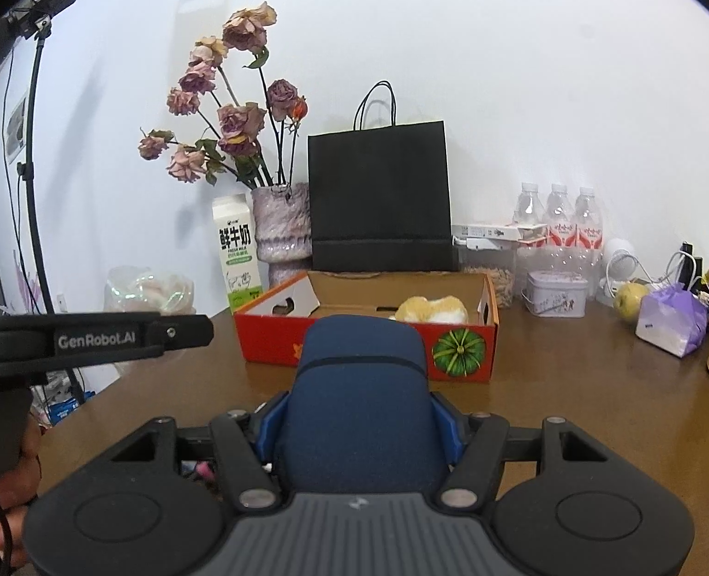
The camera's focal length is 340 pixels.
### How far off is the spot at (128, 351) from whoever took this picture, in centimeters?
Approx. 10.6 cm

### In three-dimensional space, how far apart are the spot at (176, 338) and the spot at (80, 423), in centimeters?
Approx. 34.6 cm

### How far is the blue case @ (359, 399) from where the picture was taken, in centimeters?
Approx. 10.6 cm

